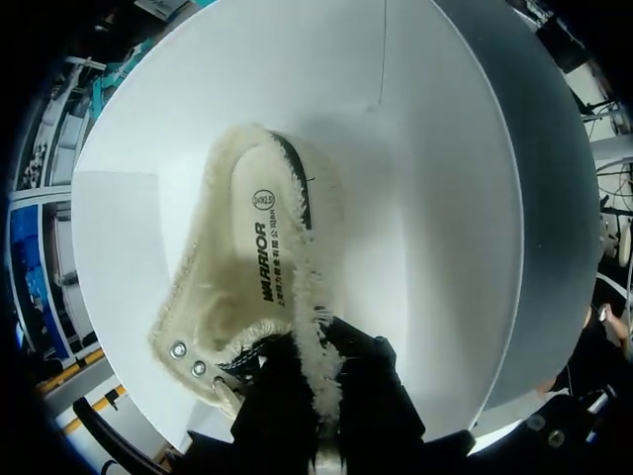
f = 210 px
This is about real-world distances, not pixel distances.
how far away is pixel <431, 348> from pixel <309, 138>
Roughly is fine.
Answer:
I'd say 24 cm.
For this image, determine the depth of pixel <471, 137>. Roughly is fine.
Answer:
About 14 cm.
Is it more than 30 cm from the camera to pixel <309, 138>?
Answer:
No
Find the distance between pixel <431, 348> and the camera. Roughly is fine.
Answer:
About 17 cm.
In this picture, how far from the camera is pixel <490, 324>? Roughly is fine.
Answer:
Pixel <490, 324> sits about 16 cm away.
